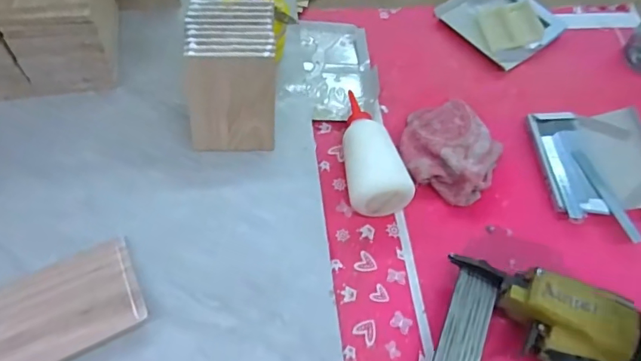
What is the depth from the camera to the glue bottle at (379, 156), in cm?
50.6
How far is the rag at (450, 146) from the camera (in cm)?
51.7
